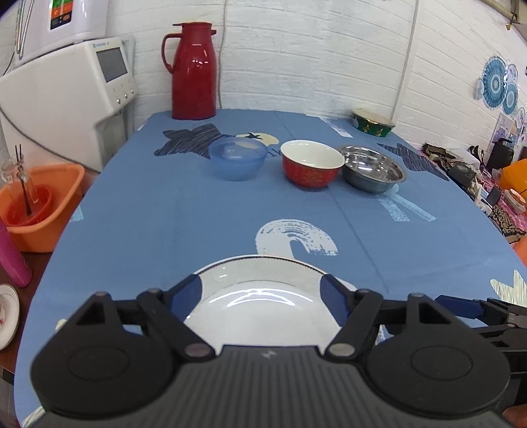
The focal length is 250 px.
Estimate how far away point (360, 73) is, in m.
0.726
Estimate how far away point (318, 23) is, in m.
0.595
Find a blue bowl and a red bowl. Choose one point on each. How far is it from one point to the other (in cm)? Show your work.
Blue bowl: at (236, 150), depth: about 43.7 cm
Red bowl: at (313, 155), depth: about 43.8 cm
Difference across the image: about 14.1 cm
Depth difference = 43.8 - 43.7 = 0.1 cm
Distance = sqrt(difference across the image^2 + depth difference^2) = sqrt(14.1^2 + 0.1^2) = 14.1 cm
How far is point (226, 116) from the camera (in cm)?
67.7
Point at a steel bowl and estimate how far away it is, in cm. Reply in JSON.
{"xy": [363, 177], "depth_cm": 39.1}
